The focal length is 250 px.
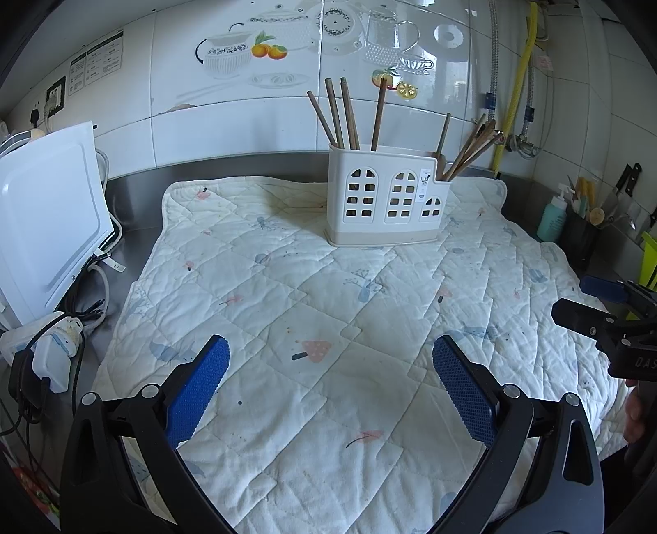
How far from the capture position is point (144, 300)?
24.8 cm

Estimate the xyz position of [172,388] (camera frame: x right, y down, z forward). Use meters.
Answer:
(-0.053, 0.041, 0.065)

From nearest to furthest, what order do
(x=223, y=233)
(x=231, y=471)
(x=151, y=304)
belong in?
1. (x=231, y=471)
2. (x=151, y=304)
3. (x=223, y=233)

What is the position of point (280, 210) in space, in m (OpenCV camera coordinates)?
(-0.094, -0.103, 0.460)

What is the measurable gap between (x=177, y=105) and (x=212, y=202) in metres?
0.21

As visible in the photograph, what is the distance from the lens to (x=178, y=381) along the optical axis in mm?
69

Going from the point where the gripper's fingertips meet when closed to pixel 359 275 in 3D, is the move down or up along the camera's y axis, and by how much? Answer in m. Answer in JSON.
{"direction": "up", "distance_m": 0.023}

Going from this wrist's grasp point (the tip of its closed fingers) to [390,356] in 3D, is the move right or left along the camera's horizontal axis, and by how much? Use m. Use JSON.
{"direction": "right", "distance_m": 0.054}

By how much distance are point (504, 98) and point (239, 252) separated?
0.69 meters

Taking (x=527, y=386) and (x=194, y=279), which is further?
(x=194, y=279)

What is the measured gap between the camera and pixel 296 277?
306 mm

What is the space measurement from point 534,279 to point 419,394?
31.0 centimetres

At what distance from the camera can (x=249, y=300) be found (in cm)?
26.8

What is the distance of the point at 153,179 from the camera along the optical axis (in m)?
0.40

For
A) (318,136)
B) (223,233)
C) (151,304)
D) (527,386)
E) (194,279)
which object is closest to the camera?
(527,386)

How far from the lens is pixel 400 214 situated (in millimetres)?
362

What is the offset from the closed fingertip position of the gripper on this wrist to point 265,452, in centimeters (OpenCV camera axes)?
(-4.6, 9.7, 0.8)

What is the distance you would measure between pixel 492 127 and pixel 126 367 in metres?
0.54

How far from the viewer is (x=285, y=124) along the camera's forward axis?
41.1 cm

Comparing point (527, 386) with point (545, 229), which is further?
point (545, 229)

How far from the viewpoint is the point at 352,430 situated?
0.520ft

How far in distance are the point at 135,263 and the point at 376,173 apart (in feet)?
1.32

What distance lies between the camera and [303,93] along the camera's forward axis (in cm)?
38.2

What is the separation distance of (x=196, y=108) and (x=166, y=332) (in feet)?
1.29

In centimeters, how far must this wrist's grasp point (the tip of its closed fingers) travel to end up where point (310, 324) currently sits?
11.9

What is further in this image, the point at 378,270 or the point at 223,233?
the point at 223,233

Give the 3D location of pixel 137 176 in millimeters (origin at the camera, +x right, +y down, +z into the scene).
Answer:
(-396, -183, 382)
